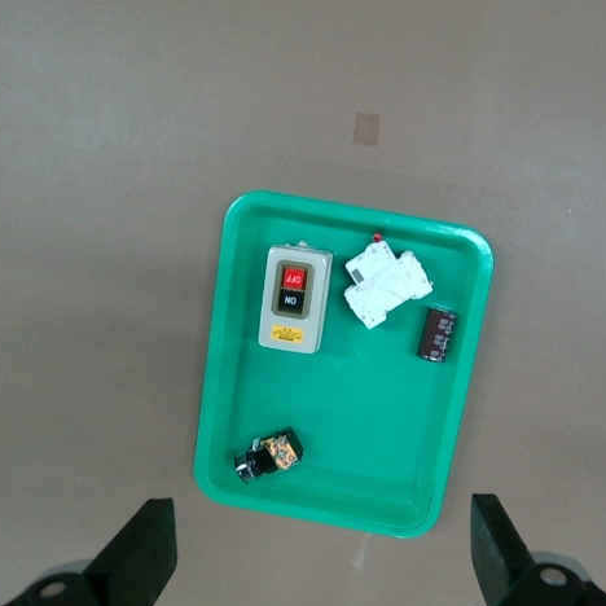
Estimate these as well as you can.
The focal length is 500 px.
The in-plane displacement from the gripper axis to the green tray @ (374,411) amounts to 3 cm right and 7 cm down.
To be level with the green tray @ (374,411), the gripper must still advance 37 cm.
